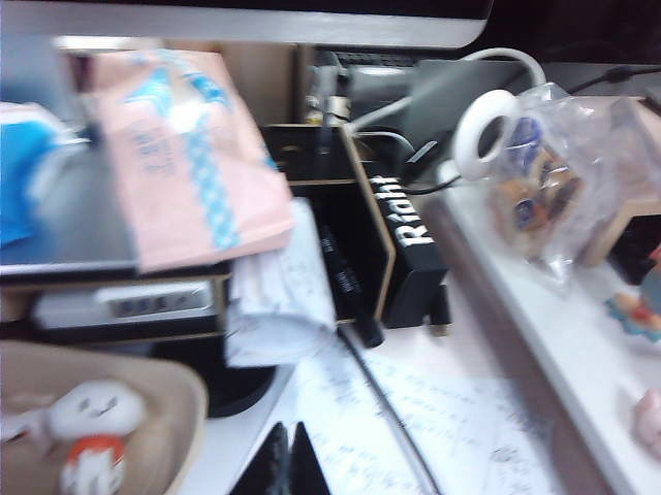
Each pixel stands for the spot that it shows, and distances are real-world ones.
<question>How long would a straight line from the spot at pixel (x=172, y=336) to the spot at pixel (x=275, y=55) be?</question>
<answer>Approx. 283 mm.</answer>
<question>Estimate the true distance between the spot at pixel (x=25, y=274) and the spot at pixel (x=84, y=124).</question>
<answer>Approx. 150 mm.</answer>
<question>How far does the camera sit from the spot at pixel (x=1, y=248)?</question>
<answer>Approx. 312 mm.</answer>
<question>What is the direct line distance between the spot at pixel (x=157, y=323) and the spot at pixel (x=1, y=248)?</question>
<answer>Approx. 115 mm.</answer>
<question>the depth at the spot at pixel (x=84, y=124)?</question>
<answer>Approx. 396 mm.</answer>
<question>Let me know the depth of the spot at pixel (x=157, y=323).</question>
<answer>Approx. 365 mm.</answer>
